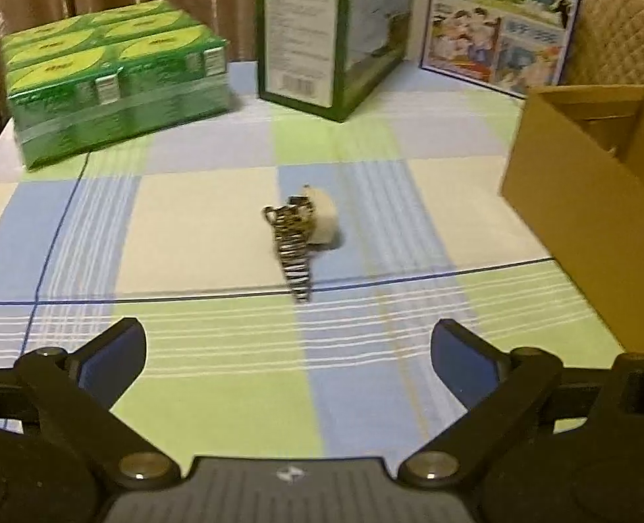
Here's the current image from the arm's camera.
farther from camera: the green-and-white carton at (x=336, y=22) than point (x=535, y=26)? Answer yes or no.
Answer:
no
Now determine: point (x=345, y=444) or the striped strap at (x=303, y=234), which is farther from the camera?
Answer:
the striped strap at (x=303, y=234)
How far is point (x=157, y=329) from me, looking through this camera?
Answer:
I'd say 36.1 centimetres.
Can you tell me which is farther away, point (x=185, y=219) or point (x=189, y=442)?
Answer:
Farther: point (x=185, y=219)
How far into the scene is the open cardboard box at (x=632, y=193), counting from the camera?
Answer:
Roughly 32.5 centimetres.
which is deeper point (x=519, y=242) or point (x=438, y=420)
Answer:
Point (x=519, y=242).
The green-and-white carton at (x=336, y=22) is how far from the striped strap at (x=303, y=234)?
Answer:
They're about 26.3 centimetres apart.
